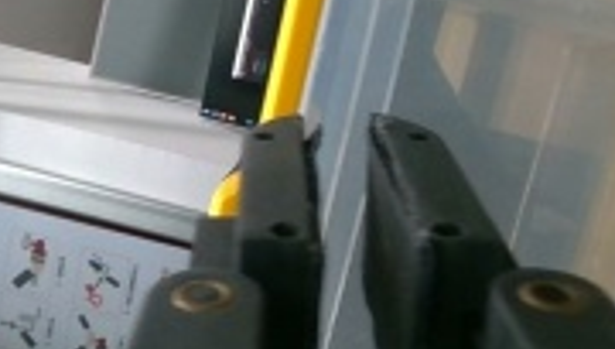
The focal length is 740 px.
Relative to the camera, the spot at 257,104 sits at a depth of 1.60 metres.
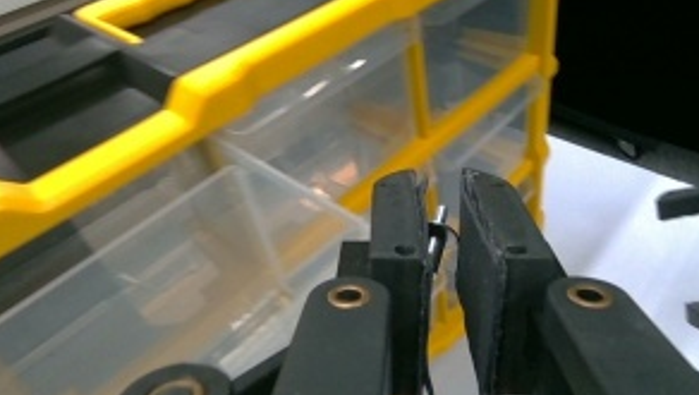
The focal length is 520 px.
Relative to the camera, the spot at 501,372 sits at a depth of 0.08 metres.
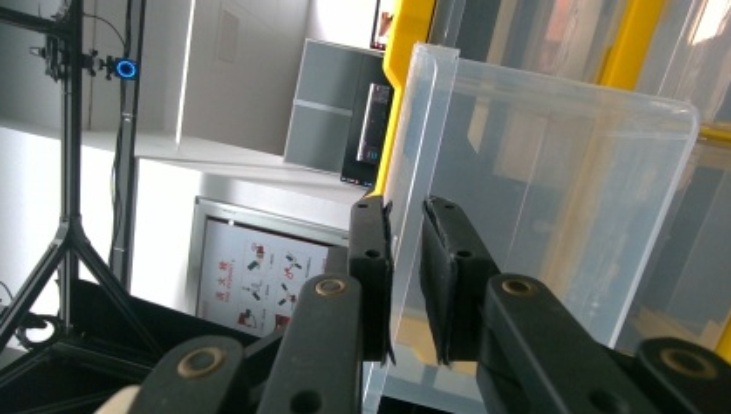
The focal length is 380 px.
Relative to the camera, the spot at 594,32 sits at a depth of 0.17 metres.
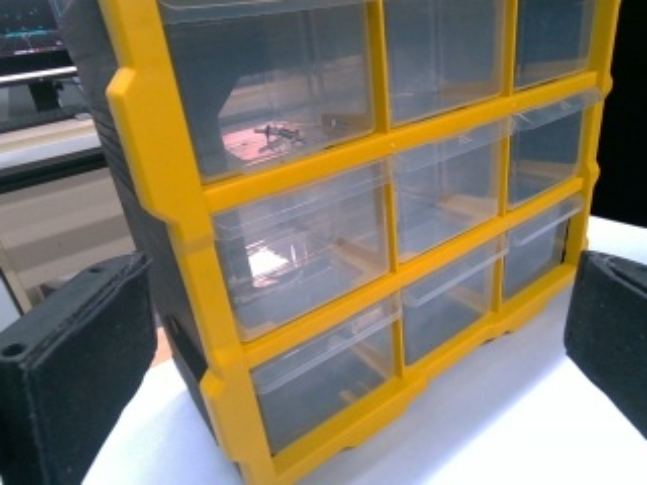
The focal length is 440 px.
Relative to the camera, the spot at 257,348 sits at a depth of 0.22 metres.
